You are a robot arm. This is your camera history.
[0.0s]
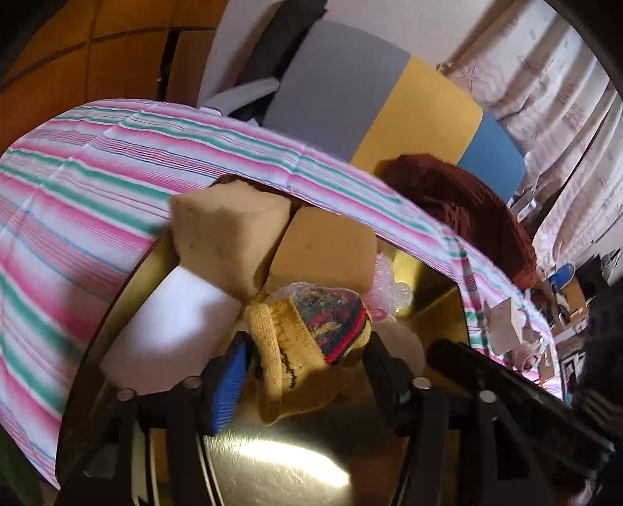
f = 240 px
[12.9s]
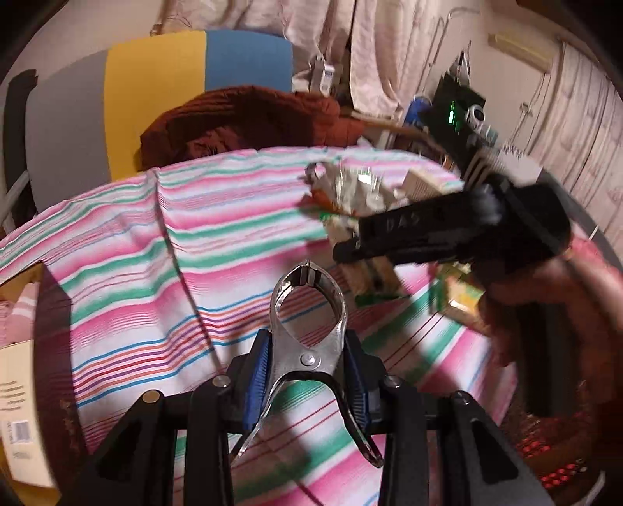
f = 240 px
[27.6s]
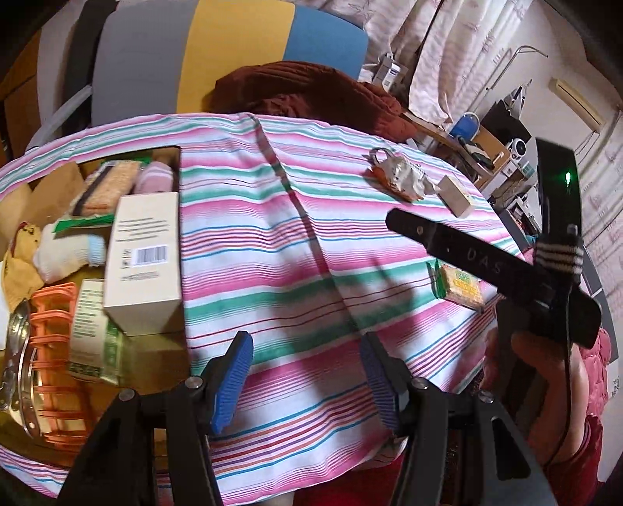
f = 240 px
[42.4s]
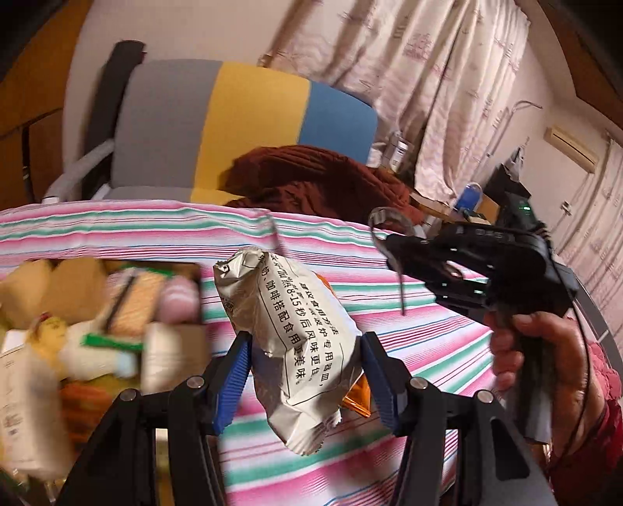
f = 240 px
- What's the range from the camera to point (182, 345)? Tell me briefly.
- 164 millimetres or so.
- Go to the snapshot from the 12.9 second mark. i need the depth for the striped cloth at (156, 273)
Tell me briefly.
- The camera is 193 millimetres from the striped cloth at (156, 273).
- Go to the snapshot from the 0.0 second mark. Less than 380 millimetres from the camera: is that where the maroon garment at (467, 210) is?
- no
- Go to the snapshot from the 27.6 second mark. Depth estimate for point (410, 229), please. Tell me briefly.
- Approximately 153 millimetres.
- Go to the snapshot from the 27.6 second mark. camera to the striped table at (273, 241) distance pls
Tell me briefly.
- 251 millimetres, roughly.
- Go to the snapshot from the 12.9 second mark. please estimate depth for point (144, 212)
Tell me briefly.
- Looks like 242 millimetres.
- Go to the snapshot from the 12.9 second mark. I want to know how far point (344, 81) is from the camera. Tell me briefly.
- 974 millimetres.
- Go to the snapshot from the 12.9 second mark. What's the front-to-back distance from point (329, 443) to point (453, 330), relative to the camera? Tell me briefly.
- About 86 millimetres further away.
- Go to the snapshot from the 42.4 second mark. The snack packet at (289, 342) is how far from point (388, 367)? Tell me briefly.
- Around 42 millimetres, point to point.
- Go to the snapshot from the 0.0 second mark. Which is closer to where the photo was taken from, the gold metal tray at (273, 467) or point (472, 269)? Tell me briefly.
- The gold metal tray at (273, 467), I think.
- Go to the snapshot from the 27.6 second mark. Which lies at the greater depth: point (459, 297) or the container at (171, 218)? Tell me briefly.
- The farther one is point (459, 297).
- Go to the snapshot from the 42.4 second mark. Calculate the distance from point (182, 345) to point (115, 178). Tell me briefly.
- Around 947 millimetres.
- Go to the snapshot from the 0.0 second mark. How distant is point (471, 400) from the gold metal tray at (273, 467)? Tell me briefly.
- 139 millimetres
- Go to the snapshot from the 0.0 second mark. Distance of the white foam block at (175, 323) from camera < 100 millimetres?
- no
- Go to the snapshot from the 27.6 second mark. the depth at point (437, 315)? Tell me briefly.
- It's roughly 260 millimetres from the lens.
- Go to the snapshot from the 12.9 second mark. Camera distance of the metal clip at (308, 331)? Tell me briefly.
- 184 millimetres or so.
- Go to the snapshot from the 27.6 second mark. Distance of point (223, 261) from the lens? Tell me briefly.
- 207 millimetres from the camera.
